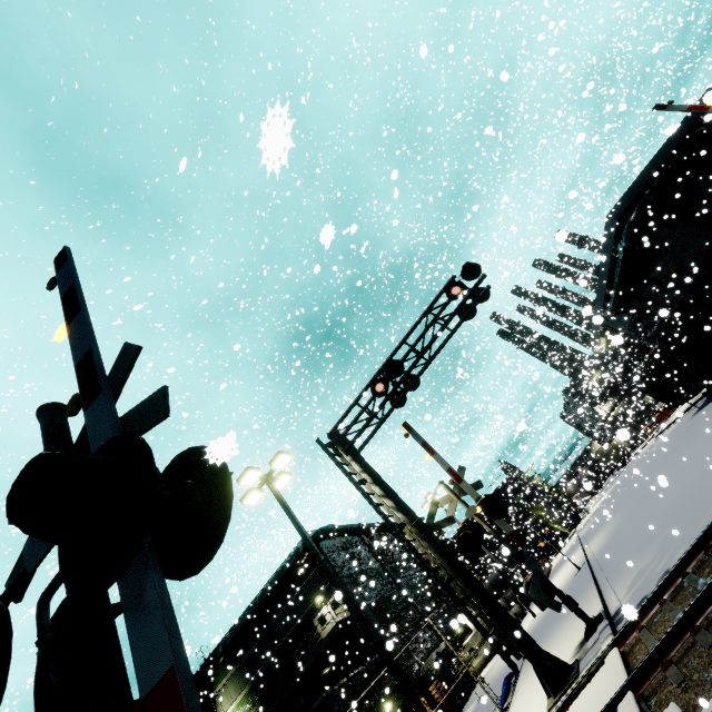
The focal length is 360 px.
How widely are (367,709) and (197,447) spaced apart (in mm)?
25219

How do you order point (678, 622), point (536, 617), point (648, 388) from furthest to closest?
point (648, 388)
point (536, 617)
point (678, 622)

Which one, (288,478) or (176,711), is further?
(288,478)

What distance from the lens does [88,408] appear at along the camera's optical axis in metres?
2.70

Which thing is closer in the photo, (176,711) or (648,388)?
(176,711)

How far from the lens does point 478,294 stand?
1316 cm

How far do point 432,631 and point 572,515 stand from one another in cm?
4306

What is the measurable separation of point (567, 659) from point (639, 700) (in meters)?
5.35

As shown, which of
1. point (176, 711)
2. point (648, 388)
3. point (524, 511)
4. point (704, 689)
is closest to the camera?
point (176, 711)

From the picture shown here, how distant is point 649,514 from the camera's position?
15.2 meters

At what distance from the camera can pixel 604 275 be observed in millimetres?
30047

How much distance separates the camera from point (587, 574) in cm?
1532

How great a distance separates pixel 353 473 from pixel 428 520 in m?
2.88

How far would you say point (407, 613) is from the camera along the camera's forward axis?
98.6ft

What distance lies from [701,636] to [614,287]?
31303 mm

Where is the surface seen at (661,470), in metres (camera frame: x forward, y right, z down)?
(21.39, 18.35, 6.85)

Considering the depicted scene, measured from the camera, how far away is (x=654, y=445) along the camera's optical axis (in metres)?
39.2

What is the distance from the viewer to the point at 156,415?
99.5 inches

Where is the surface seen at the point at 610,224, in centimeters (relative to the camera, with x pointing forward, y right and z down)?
(2483, 1773, -919)

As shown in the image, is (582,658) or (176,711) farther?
(582,658)

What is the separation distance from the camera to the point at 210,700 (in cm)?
2938

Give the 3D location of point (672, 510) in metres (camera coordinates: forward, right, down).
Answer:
(12.23, 10.87, 5.29)

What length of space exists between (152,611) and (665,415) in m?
63.9
